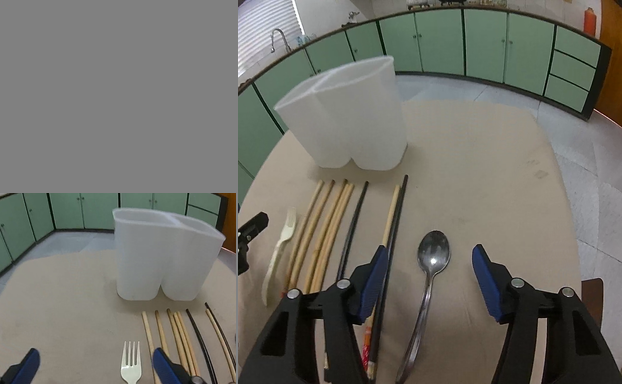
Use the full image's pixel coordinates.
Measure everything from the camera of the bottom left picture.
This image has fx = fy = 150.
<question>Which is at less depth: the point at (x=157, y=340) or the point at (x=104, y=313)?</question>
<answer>the point at (x=157, y=340)</answer>
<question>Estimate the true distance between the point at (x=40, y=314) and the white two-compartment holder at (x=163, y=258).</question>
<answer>about 19.1 cm</answer>
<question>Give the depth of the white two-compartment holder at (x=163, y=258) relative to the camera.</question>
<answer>about 17.7 cm</answer>
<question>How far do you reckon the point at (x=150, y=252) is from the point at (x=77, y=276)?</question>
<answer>about 15.2 cm</answer>
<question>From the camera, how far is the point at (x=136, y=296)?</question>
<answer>about 22.0 cm</answer>
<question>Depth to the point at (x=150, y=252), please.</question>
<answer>about 16.7 cm</answer>
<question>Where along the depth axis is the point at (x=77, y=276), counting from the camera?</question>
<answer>about 26.8 cm</answer>
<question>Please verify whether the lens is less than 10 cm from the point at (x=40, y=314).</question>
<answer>no</answer>
